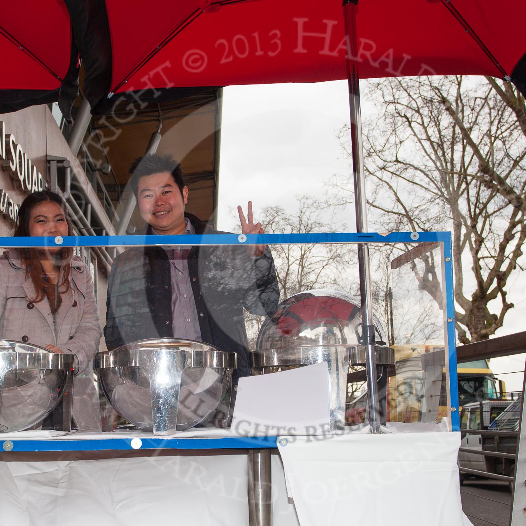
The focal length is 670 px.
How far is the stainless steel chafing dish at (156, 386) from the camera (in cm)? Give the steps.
Edge pixels: (93, 366), (236, 366)
Real size: about 32.9 cm
Apparent size = 236 - 93 = 143 px
Depth = focal length * real size / apparent size = 670 * 32.9 / 143 = 154.1 cm
